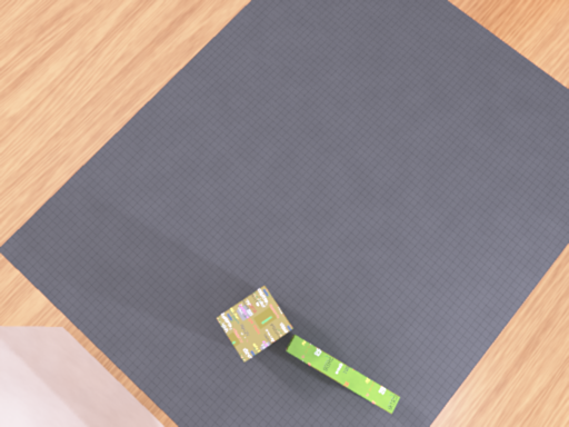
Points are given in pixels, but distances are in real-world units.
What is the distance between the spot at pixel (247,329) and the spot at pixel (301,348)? approx. 6 inches
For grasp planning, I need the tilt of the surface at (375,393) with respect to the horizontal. approx. 0°
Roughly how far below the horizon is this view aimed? approx. 77°
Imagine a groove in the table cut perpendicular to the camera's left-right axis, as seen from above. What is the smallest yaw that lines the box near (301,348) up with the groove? approx. 62°
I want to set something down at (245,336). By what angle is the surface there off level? approx. 0°
